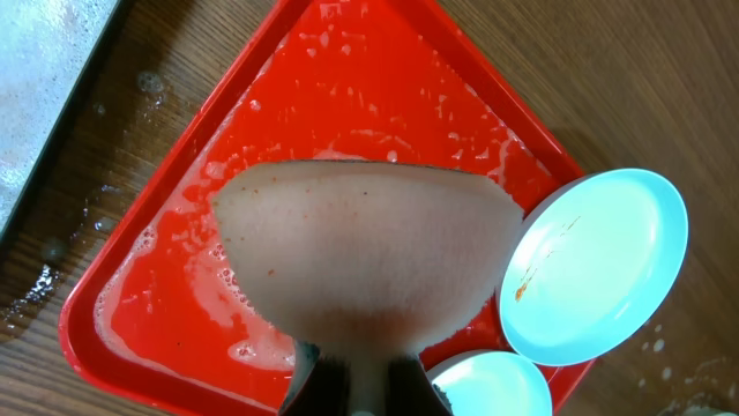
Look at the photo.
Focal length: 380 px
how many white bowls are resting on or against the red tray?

two

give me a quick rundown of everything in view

a gripper is holding a pinkish-tan, sponge-like pad over a wet red tray with soapy bubbles on it. two white bowls sit at the tray's right side, one with an orange-brown smear inside, and part of a wet silvery tray or sheet shows at the upper left. it's all on a brown wood-grain surface with some splashes of water and suds.

For the spot at pixel [137, 329] and the pinkish-tan sponge at [364, 254], how much farther from the camera is the first? Tell me briefly.

Just about 15.5 centimeters.

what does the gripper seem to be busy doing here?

washing or wiping dishes

